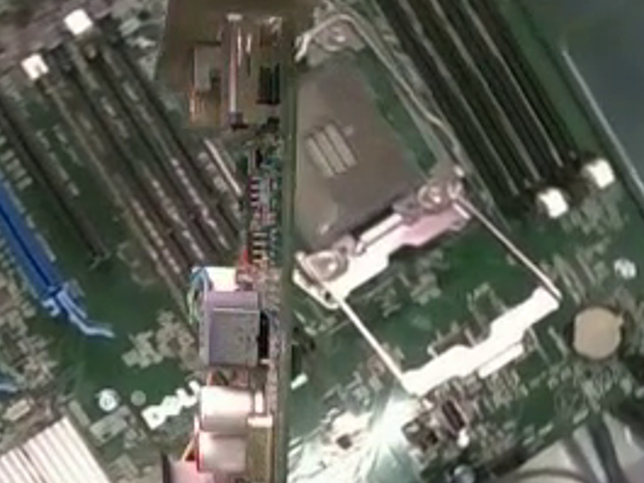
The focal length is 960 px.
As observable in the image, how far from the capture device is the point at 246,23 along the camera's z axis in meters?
0.131

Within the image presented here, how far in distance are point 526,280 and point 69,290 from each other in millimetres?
175

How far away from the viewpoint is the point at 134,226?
35.2 cm

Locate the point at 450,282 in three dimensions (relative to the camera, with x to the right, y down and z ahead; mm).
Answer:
(48, 16, 379)

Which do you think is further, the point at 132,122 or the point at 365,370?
the point at 365,370

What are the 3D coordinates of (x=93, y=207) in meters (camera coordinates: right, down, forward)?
(-0.085, -0.013, 0.351)

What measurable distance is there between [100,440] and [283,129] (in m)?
0.251

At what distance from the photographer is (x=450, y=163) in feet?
1.234

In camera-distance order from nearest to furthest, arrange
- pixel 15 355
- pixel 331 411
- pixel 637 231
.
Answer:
pixel 15 355
pixel 331 411
pixel 637 231

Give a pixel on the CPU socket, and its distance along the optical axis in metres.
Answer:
(385,180), 0.371 metres

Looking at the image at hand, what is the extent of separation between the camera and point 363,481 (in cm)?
37.3

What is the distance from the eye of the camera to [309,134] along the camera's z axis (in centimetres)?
36.7

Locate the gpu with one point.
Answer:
(268,190)

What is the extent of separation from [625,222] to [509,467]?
10.5 cm

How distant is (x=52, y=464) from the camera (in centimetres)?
34.1

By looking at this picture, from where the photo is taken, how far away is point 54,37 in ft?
1.139

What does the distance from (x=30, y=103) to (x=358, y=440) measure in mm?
179

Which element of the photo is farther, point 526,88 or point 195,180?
point 526,88

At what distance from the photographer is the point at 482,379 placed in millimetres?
382
